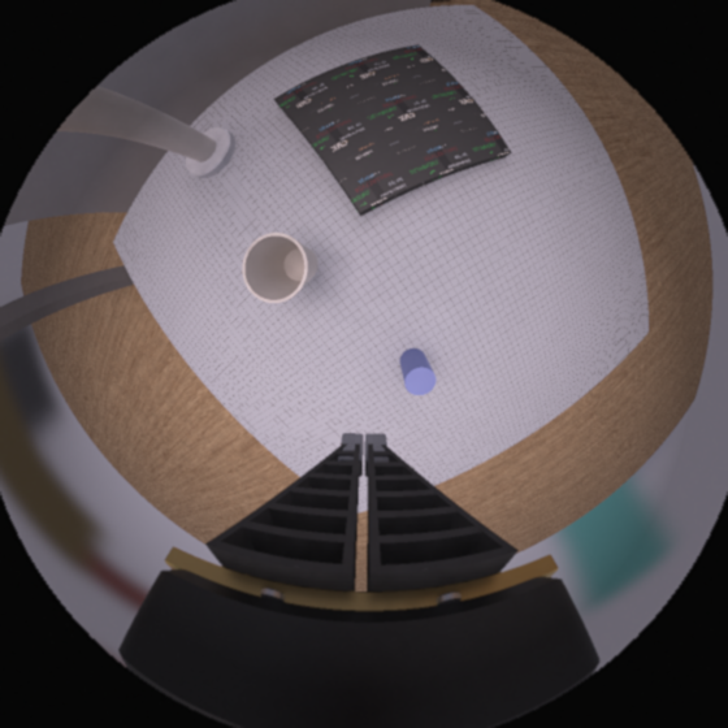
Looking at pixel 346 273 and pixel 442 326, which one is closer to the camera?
pixel 346 273

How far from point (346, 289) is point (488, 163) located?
0.949 feet

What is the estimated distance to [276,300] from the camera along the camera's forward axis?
9.15 inches

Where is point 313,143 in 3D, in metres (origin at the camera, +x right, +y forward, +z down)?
(-0.064, 0.209, -0.280)

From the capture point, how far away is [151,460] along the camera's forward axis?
1657 mm

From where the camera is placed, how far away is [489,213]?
26.0cm

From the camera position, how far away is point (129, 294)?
37.53 inches

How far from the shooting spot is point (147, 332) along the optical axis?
1060mm

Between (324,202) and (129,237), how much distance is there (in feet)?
1.383

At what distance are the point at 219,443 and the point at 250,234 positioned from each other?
158.4 centimetres

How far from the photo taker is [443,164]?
0.216 metres

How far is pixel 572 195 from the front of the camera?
0.220 m

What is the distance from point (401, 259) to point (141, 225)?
1.620 feet

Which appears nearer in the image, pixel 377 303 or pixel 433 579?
pixel 433 579

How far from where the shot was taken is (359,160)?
0.220m

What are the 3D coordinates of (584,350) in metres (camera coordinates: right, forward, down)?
(0.439, 0.335, -0.027)

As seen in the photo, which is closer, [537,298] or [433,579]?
[433,579]
